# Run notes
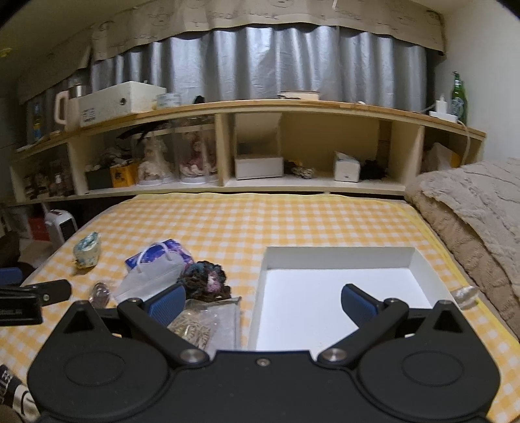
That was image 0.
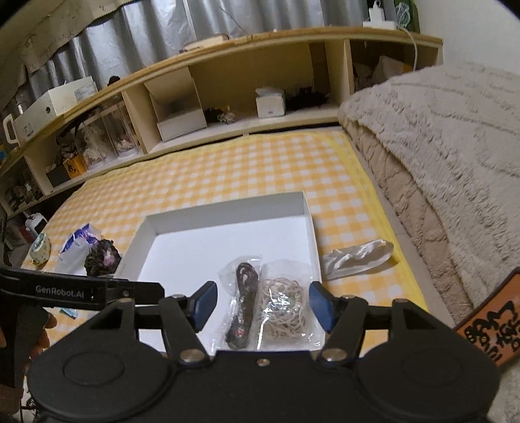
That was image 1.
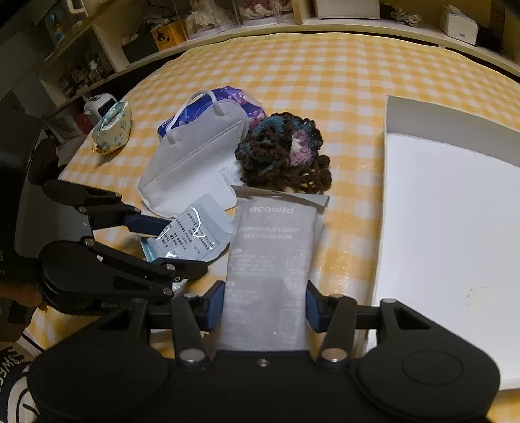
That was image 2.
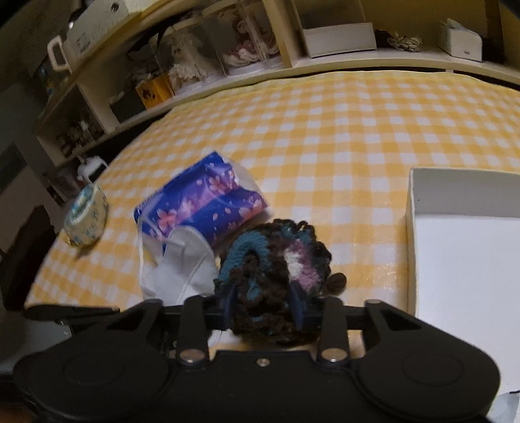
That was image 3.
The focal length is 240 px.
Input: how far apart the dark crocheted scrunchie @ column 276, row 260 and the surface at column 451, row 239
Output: 153 millimetres
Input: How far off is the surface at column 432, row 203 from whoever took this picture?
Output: 174 millimetres
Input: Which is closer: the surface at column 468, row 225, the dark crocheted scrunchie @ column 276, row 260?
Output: The dark crocheted scrunchie @ column 276, row 260
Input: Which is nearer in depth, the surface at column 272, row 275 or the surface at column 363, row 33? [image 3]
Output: The surface at column 272, row 275
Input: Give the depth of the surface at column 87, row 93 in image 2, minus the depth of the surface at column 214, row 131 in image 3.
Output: 410 millimetres
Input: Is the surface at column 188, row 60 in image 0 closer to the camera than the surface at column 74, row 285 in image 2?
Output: No
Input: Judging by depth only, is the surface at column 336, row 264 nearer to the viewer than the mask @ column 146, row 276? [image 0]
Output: No
